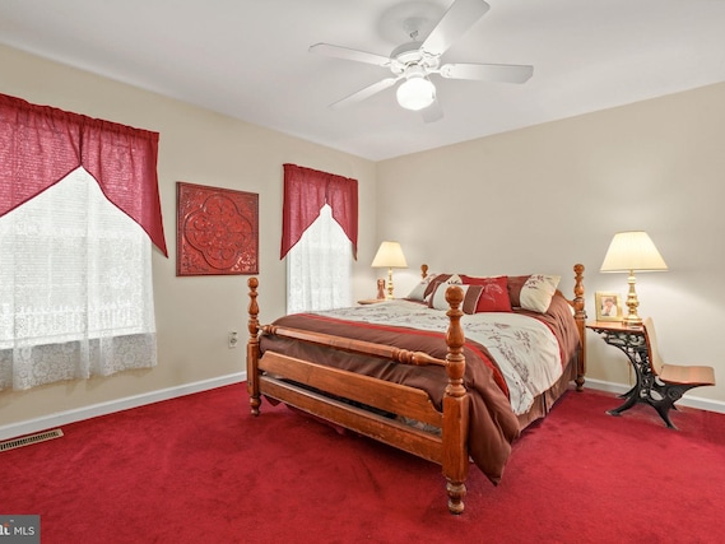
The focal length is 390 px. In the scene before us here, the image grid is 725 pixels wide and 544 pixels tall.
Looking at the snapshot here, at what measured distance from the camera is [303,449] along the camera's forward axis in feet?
7.66

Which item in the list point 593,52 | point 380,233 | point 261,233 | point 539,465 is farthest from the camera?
point 380,233

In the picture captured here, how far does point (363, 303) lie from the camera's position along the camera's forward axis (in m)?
4.30

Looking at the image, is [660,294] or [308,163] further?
[308,163]

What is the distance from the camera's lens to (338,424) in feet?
7.64

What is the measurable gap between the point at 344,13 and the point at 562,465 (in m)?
2.73

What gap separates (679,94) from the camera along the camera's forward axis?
3.12m

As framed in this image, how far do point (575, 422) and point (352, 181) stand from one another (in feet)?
11.1

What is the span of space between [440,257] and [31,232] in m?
3.67

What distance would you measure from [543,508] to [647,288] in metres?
2.36

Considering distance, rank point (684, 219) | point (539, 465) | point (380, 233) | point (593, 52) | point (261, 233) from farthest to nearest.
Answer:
point (380, 233) → point (261, 233) → point (684, 219) → point (593, 52) → point (539, 465)

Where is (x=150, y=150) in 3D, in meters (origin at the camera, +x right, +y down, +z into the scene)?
(-1.68, -0.96, 3.10)

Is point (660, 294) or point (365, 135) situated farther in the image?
point (365, 135)

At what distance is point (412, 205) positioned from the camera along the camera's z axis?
4829mm

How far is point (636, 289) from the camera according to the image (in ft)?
10.9

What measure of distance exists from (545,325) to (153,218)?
3118 millimetres

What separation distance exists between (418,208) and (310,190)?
52.6 inches

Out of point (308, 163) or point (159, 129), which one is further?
point (308, 163)

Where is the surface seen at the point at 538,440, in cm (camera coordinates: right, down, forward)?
(109, 105, 246)

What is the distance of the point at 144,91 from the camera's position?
3096 millimetres

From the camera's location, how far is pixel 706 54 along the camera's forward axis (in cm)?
258

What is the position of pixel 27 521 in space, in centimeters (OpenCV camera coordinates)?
(-144, 108, 168)

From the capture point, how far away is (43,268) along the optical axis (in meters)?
2.58
